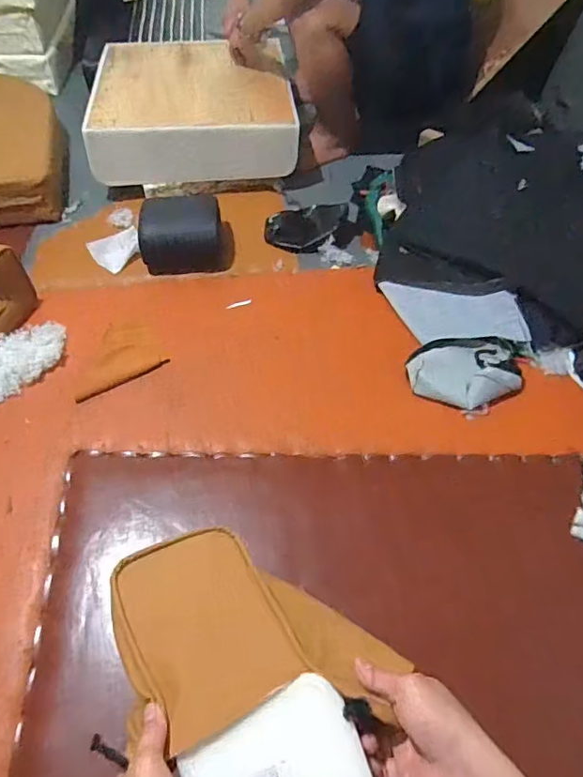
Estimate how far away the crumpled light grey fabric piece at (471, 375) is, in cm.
100.4
